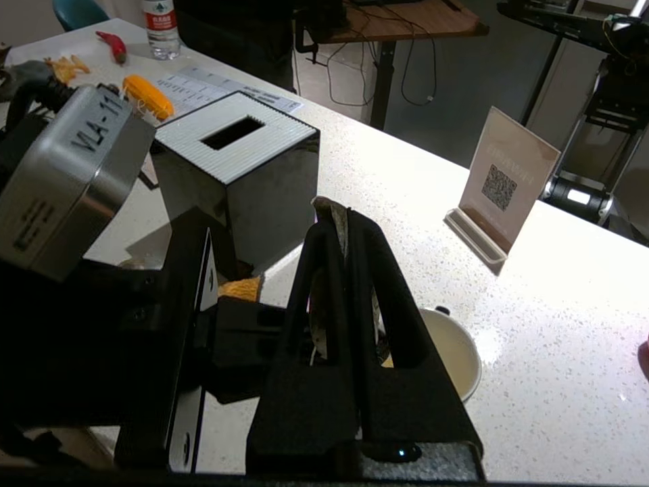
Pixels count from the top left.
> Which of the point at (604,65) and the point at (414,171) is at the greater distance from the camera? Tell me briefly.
Looks like the point at (604,65).
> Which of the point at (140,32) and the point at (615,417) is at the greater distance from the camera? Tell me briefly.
Looks like the point at (140,32).
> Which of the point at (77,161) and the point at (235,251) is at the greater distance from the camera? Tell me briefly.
Looks like the point at (235,251).
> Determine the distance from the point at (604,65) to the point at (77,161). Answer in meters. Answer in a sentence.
I'd say 1.411 metres.
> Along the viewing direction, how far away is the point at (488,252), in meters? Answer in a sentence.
I'd say 0.554 metres.
